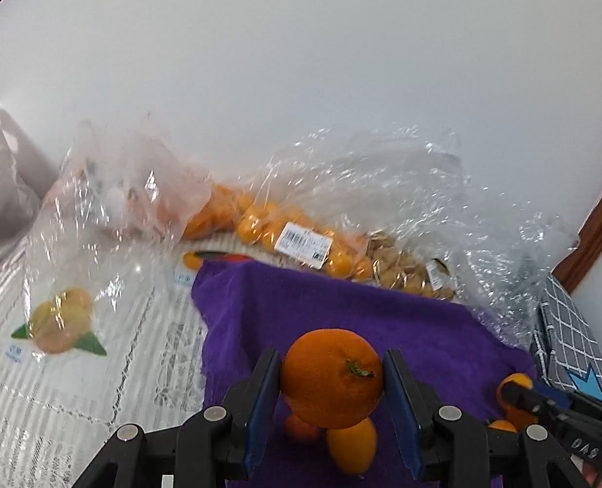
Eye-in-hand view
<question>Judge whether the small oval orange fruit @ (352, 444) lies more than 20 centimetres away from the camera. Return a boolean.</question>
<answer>False</answer>
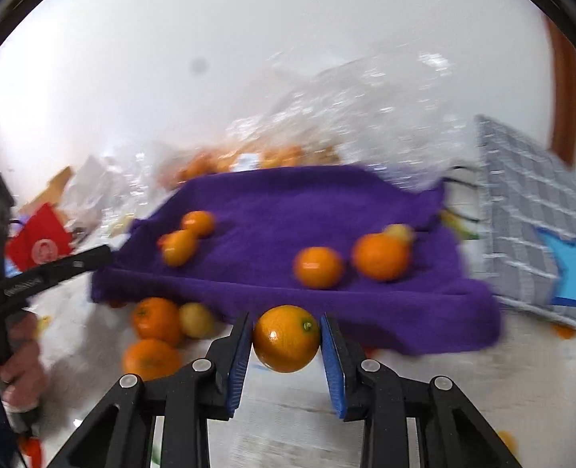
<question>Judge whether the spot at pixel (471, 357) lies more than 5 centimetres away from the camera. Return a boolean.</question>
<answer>True</answer>
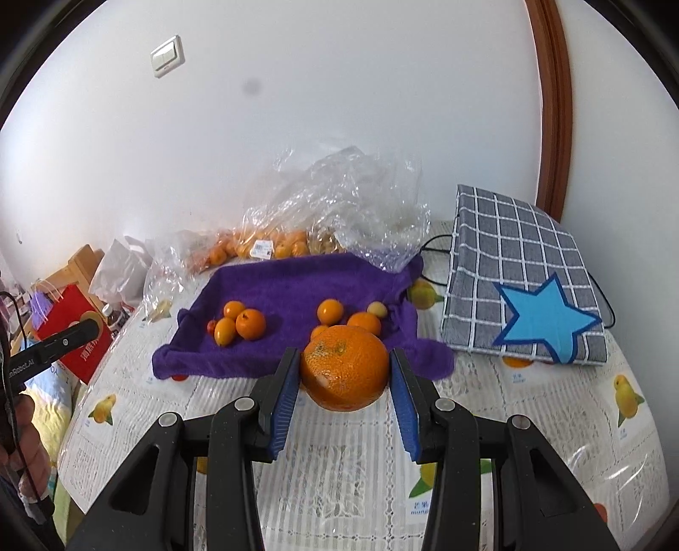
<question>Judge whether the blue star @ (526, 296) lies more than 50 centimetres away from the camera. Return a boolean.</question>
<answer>False</answer>
